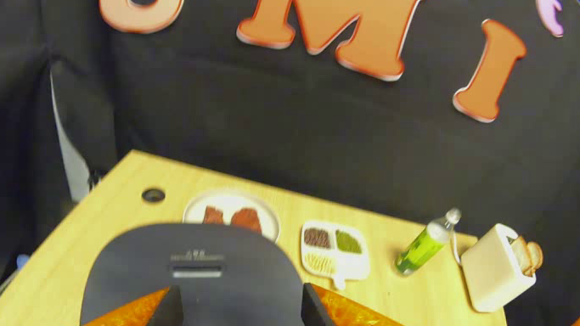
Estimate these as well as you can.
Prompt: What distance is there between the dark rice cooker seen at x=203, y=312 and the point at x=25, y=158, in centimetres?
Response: 90

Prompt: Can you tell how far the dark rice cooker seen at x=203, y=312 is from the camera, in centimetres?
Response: 19

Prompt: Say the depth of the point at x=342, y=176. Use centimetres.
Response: 67

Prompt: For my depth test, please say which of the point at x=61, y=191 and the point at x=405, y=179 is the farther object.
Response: point at x=61, y=191

